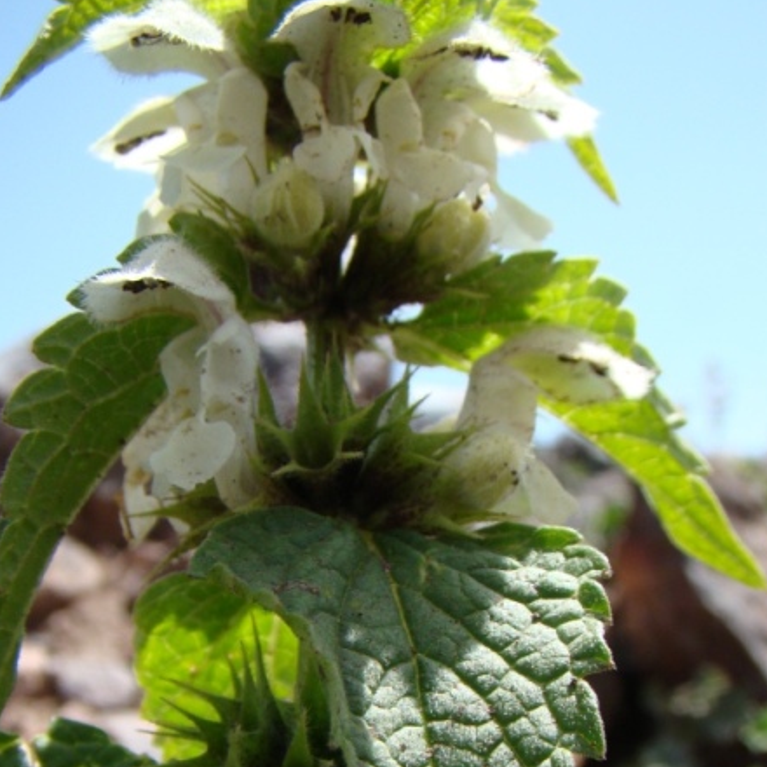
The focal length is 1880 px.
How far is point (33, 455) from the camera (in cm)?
15.6
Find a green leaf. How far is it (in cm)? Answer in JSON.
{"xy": [445, 750], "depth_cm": 13.7}
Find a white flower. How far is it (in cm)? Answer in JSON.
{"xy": [192, 382], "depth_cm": 16.7}
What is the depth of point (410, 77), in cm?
17.6
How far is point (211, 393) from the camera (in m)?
0.162
